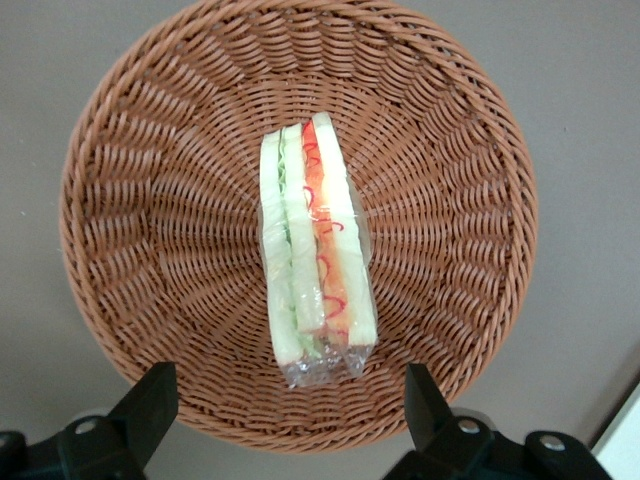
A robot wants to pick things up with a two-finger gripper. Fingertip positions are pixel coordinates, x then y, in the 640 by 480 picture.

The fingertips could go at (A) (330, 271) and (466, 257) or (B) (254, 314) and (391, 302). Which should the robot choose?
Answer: B

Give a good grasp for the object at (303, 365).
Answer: [[250, 292], [389, 274]]

